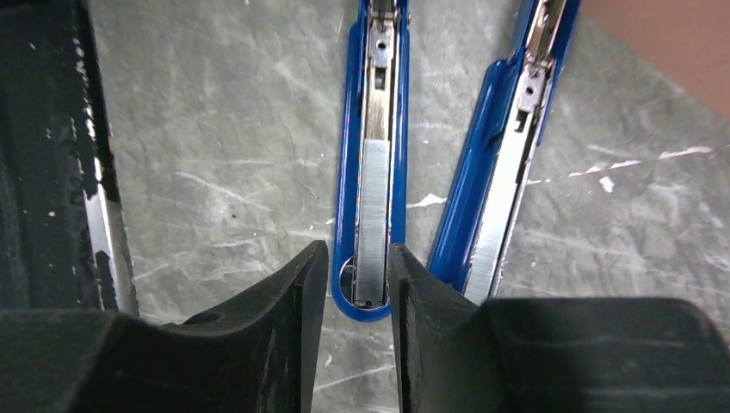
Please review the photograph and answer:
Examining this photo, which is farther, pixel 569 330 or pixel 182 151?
pixel 182 151

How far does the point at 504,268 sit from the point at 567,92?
103mm

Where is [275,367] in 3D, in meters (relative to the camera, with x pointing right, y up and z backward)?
(-0.019, -0.032, -0.073)

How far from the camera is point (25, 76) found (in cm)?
18.9

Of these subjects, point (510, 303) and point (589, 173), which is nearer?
point (510, 303)

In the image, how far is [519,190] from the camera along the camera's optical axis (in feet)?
0.56

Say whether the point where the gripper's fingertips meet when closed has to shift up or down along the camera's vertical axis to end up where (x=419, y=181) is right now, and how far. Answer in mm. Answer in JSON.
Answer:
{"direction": "up", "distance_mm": 31}

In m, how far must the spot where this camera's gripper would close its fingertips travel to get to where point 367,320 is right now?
0.05

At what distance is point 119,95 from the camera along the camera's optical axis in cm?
19.3

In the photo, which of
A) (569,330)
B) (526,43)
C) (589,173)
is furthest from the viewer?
(589,173)

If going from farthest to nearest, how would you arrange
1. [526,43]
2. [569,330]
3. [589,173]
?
[589,173]
[526,43]
[569,330]

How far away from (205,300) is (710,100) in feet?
0.95

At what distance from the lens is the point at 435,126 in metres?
0.20

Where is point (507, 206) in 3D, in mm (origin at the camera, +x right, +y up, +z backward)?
(62, -1, -171)

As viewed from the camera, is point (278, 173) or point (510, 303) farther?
point (278, 173)

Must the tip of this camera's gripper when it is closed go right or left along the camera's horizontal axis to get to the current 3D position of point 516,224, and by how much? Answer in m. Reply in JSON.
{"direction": "right", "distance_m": 0.083}

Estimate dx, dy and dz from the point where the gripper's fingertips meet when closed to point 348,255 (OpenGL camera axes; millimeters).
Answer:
(-6, -6, -32)

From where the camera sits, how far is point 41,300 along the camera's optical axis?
184 millimetres

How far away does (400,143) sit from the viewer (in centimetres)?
17.9

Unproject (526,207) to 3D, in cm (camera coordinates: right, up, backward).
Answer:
(8.3, -0.2, -19.9)

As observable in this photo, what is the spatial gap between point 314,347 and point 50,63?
0.20 meters

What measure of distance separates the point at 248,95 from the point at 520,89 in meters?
0.14

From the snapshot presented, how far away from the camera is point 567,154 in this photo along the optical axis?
0.661ft

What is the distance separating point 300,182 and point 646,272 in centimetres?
19.2

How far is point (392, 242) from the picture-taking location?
0.18m

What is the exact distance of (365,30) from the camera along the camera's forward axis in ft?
0.58

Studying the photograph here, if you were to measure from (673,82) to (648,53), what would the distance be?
2.2 cm
